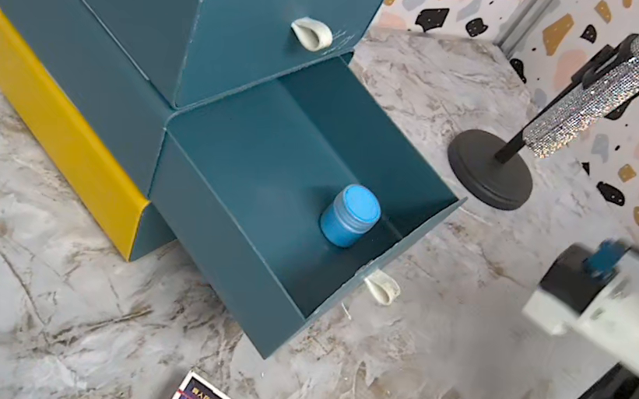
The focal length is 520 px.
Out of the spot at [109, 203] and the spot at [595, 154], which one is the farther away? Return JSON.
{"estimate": "spot at [595, 154]"}

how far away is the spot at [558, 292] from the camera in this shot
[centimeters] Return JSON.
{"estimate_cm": 36.1}

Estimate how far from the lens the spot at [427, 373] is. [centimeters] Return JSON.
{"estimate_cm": 47.7}

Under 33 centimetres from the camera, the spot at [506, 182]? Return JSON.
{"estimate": false}

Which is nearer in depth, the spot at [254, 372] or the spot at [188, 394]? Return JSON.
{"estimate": "spot at [188, 394]"}

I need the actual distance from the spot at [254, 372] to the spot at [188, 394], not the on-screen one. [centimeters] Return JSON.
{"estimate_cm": 6.8}

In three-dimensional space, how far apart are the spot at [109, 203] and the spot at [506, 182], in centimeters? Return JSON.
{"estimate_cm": 49.4}

